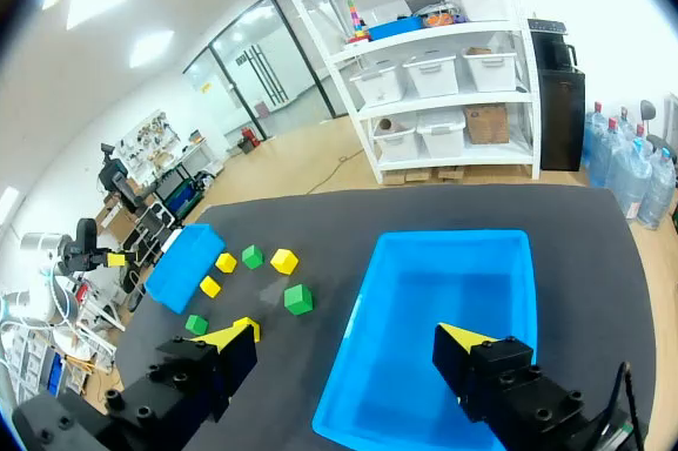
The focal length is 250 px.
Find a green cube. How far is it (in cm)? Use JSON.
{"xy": [300, 302], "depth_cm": 33.3}
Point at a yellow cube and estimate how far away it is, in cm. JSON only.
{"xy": [283, 261], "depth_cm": 40.6}
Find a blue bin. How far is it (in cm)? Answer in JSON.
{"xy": [179, 271], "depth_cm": 45.5}
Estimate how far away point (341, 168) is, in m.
2.140
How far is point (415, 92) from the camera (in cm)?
127.4
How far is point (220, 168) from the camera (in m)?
4.138
